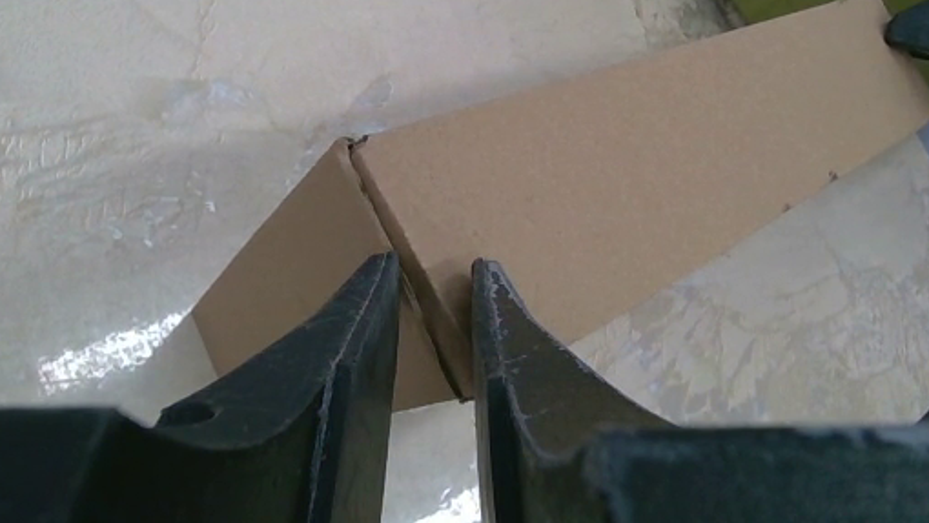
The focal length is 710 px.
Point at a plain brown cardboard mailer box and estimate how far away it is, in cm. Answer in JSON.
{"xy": [603, 183], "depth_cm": 18.3}
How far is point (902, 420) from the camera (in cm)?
50.1
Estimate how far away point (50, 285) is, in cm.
27.2
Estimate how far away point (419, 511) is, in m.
0.310
